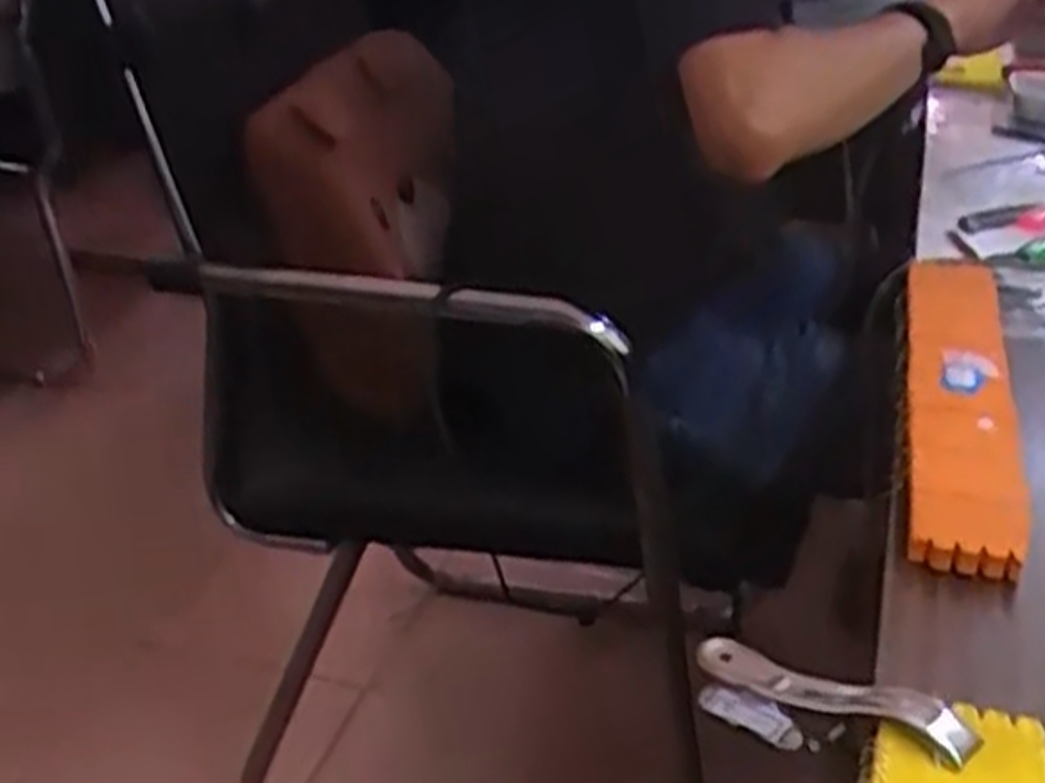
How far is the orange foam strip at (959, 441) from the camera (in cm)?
68.9
